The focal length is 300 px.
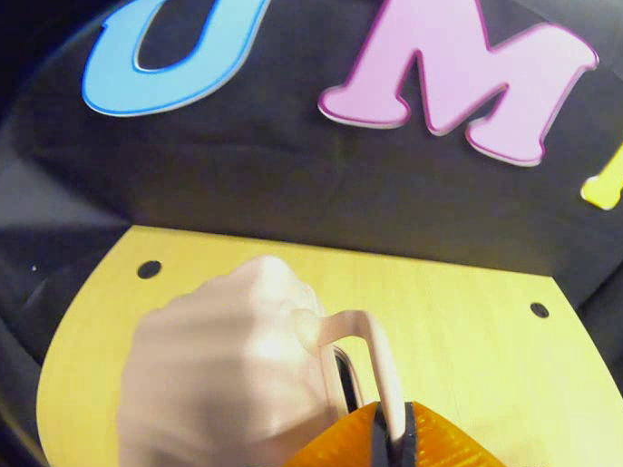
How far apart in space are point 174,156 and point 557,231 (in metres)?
0.753

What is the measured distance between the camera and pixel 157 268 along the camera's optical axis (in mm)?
502

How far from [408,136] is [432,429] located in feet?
1.294

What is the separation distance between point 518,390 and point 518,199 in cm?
38.9

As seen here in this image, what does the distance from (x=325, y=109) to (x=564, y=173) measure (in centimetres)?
42.4

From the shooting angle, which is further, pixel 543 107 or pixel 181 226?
pixel 181 226

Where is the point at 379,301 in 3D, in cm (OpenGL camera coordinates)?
(11.8, -13.6, -48.6)

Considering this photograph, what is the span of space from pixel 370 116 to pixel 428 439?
394mm

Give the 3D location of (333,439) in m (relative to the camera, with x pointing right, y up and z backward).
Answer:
(0.002, -0.085, -0.082)

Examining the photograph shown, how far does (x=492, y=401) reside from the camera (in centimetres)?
30.9

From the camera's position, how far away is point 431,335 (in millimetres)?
429

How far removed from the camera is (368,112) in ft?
1.174

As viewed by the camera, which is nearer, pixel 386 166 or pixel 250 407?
pixel 250 407

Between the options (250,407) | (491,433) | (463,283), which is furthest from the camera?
(463,283)

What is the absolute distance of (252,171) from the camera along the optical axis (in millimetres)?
441

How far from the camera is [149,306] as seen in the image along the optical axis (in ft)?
1.414

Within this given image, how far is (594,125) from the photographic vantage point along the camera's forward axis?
0.283 m

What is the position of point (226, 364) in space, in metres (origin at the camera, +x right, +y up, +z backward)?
(-0.053, -0.079, -0.144)

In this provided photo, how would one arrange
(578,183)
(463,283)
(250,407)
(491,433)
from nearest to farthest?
(250,407)
(491,433)
(578,183)
(463,283)

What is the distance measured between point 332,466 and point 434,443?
3.8 cm

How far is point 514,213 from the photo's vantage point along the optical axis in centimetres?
44.1

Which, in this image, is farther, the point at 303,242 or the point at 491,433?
the point at 303,242

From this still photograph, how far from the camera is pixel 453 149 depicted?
37.8 cm
